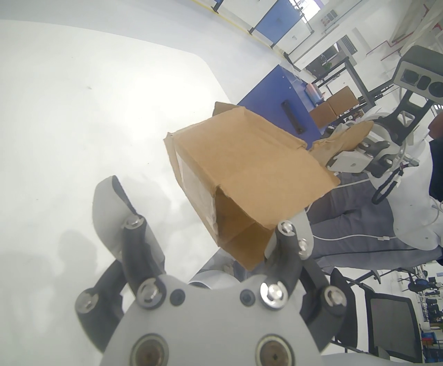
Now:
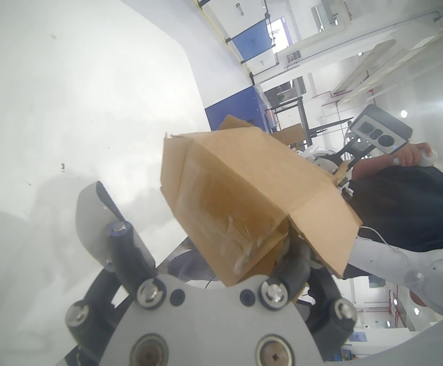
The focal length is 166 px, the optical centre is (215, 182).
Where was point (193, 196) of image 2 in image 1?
[188, 185]
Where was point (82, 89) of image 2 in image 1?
[119, 123]
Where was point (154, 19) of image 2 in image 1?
[177, 41]
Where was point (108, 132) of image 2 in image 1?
[146, 151]
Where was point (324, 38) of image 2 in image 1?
out of view
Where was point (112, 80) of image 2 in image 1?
[142, 108]
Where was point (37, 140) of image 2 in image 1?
[93, 169]
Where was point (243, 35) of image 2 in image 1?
[266, 19]
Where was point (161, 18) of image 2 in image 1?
[183, 37]
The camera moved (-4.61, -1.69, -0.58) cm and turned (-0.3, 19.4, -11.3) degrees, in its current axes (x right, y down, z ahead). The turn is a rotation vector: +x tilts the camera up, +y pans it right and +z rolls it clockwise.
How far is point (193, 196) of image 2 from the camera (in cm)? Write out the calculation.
In image 1: (188, 185)
Lens distortion: small
With the camera's turn undone = (188, 185) rotated by (0.3, -19.4, 11.3) degrees = (125, 172)
Shift in x = 125 − 193 = -68 px
Pixels from centre = 125 − 215 = -90 px
Depth = (focal length × move right − pixels from centre × move ahead) ÷ shift = (166 × (-4.61) − (-90) × (-0.58)) ÷ (-68) = (-765.26 − 52.2) ÷ (-68) = -817.46 ÷ (-68) = 12.0 cm
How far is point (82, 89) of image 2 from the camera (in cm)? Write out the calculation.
In image 1: (119, 123)
Lens distortion: too large to triangulate
Depth ≈ 25.4 cm
